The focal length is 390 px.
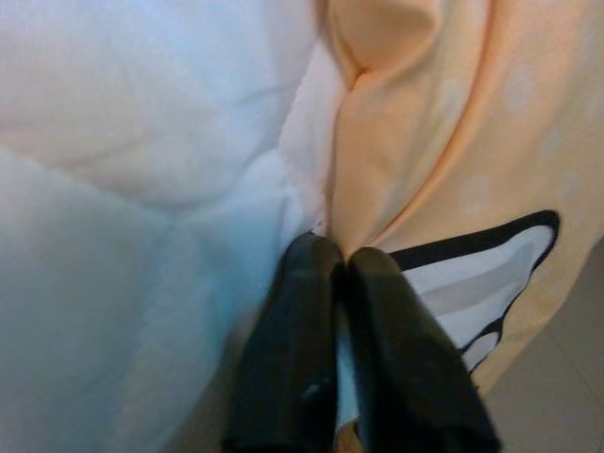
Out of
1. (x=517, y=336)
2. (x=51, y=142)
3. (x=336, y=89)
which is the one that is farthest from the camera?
(x=517, y=336)

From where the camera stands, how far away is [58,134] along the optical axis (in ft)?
0.217

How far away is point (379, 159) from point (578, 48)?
0.229 feet

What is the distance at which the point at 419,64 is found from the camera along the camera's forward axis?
3.21 inches

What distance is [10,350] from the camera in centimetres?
6.8

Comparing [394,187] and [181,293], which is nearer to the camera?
[181,293]

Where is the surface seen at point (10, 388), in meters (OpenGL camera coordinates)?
(-0.054, -0.029, -0.069)

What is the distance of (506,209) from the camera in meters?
0.125

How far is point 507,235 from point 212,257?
0.338ft

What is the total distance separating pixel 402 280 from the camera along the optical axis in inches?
3.11

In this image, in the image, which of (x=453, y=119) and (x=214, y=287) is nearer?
(x=214, y=287)

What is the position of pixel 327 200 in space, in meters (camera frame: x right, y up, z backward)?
(0.005, 0.006, -0.095)

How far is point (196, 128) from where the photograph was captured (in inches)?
2.66

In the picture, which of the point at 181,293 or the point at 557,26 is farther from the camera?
the point at 557,26

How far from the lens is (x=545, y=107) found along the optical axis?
0.111 m

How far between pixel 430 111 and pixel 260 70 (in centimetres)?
4.1

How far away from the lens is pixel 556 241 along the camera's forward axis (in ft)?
0.514

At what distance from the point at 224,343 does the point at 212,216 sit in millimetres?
25

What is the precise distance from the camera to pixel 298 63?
79 mm

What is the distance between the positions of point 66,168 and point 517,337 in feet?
0.650

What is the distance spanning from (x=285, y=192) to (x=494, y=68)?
6.5 centimetres

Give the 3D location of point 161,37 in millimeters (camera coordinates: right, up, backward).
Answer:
(-23, 30, -60)

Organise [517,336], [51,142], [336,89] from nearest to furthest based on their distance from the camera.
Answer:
1. [51,142]
2. [336,89]
3. [517,336]
